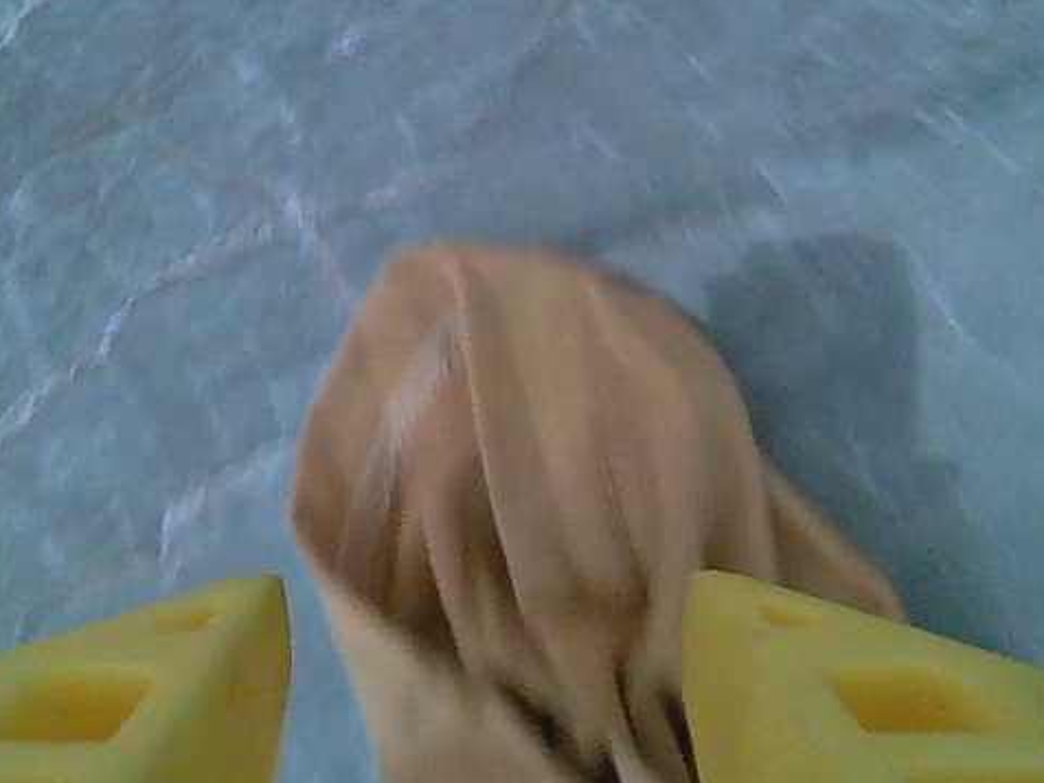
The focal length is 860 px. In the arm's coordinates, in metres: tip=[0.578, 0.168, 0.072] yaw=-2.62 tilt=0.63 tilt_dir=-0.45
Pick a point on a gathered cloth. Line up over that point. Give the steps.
Gathered cloth: at (516, 452)
Going straight down, the gripper lands at: (561, 552)
Gap right in the image ~ -0.006 m
Gap up in the image ~ 0.014 m
Image right, in the arm's axes = (cos(yaw), sin(yaw)) = (cos(-2.62), sin(-2.62)) = (-0.867, -0.498)
Image up, in the arm's axes = (-sin(yaw), cos(yaw)) = (0.498, -0.867)
Move = gap right * image right + gap up * image up = -0.006 * (-0.867, -0.498) + 0.014 * (0.498, -0.867) = (0.012, -0.009) m
Goal = tip + move = (0.578, 0.168) + (0.012, -0.009) = (0.590, 0.159) m
Length of the move = sqrt(0.012**2 + (-0.009)**2) = 0.015 m
Lined up already (within 0.02 m)? 0.015 < 0.02, so yes
